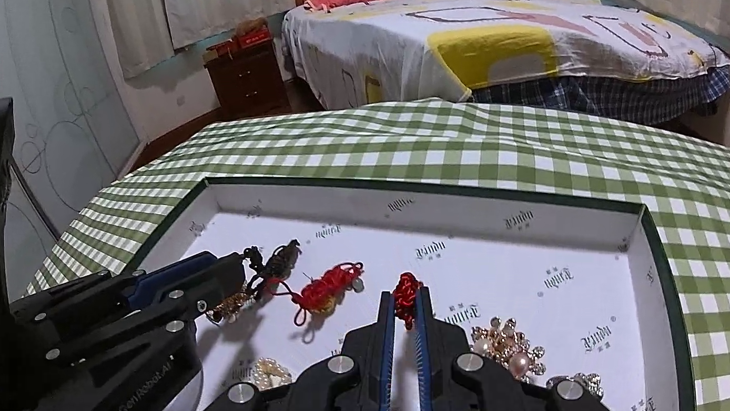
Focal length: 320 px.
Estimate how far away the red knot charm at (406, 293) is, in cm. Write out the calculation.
True span ≈ 1.9 cm
Endpoints: (400, 319), (411, 272)
Span in the image = √((411 - 400)² + (319 - 272)²) = 48 px
Depth = focal length × true span / span in the image = 320 × 1.9 / 48 = 12.7 cm
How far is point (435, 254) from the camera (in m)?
0.190
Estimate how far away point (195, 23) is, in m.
1.522
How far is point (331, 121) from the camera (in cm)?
35.7
